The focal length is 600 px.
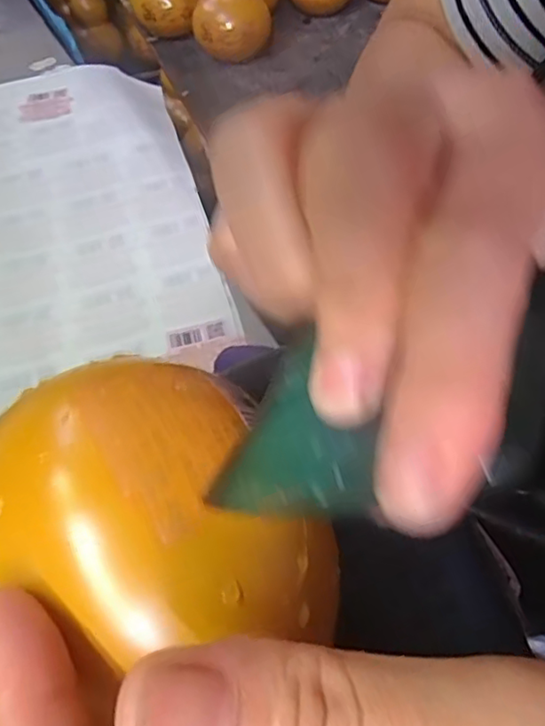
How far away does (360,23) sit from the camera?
0.858 meters

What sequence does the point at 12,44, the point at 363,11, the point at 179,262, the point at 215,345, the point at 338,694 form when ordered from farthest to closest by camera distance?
the point at 363,11
the point at 12,44
the point at 179,262
the point at 215,345
the point at 338,694

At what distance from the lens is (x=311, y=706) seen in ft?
0.265

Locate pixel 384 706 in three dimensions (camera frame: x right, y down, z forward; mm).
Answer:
(15, 46, 82)

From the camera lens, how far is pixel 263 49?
0.798m

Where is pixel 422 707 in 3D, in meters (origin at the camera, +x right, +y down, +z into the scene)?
(0.020, 0.046, 0.082)

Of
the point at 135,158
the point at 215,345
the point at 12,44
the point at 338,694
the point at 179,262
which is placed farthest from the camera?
the point at 12,44

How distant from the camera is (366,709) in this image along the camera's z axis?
0.266ft

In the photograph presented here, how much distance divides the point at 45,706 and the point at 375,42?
1.033 feet

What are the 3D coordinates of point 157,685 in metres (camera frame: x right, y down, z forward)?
(-0.014, 0.039, 0.074)

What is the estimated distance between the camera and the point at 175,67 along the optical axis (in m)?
0.796

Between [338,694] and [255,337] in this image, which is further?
[255,337]

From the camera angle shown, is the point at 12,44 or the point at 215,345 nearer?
the point at 215,345

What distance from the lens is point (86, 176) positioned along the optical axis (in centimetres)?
46.5

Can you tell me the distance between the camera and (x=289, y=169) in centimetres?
10.7

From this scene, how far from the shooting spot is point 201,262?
40.2cm

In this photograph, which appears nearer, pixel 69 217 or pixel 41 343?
pixel 41 343

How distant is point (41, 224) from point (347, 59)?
1.781 feet

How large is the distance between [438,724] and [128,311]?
0.334 meters

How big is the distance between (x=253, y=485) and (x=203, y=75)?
30.53 inches

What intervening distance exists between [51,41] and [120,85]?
10.9cm

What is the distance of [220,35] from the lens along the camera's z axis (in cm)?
75.2

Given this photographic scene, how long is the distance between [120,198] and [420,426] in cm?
40.0
